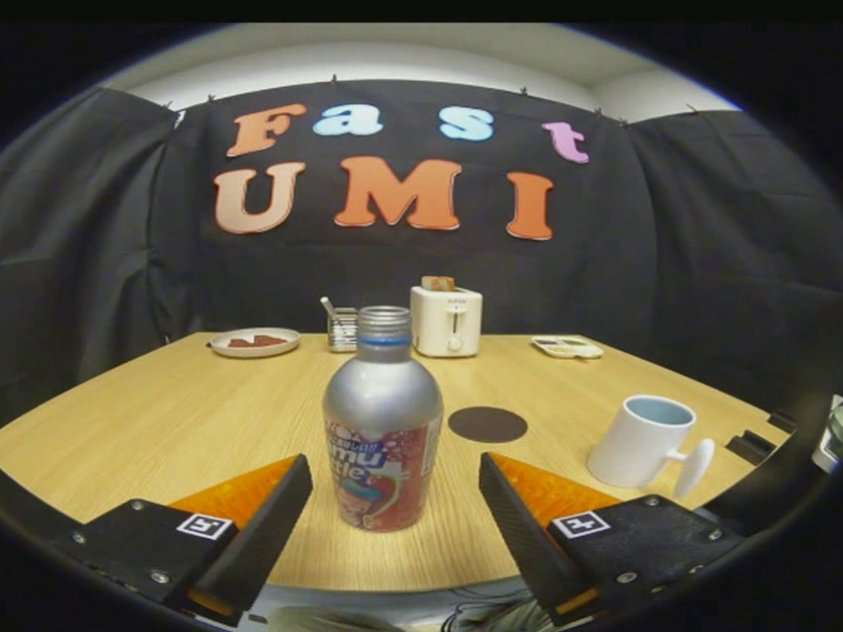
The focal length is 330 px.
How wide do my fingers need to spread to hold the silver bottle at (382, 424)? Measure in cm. 6.3 cm.
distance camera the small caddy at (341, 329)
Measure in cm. 65.0 cm.
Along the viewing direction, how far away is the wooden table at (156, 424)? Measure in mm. 331 mm.
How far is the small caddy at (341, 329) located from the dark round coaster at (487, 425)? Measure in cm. 38.8 cm.
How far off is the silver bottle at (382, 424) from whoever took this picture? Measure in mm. 160 mm.
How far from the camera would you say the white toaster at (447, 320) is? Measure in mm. 610 mm.
